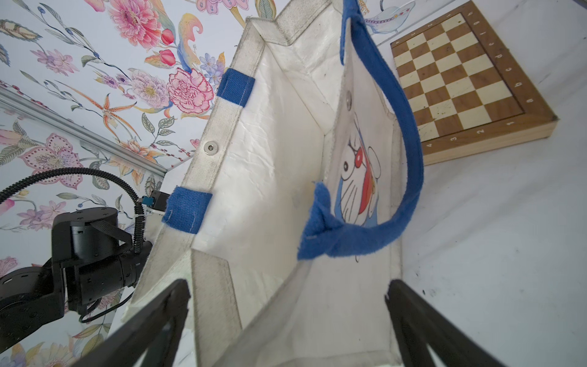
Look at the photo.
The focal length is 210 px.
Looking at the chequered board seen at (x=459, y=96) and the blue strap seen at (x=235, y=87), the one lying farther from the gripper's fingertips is the chequered board.
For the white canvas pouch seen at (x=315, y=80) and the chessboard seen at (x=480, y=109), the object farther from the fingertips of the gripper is the chessboard.
